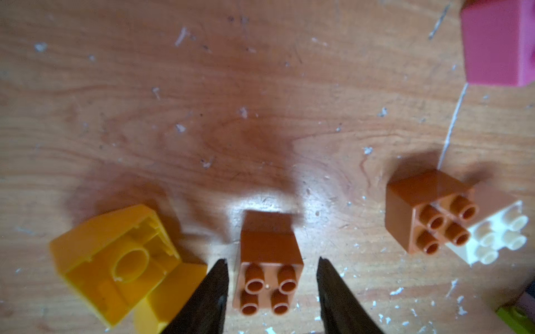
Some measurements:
**Question:** How far forward must the end effector still travel before its fingertips come level with the pink brick at (489, 15)?
**Answer:** 2.4cm

**Question:** Which side of the fingers is the pink brick at (489, 15) on, and how far over?
**Answer:** 8.3cm to the right

**Question:** How long is a straight line from the fingertips to the small brown studded plastic brick at (270, 272)?
**Answer:** 0.6cm

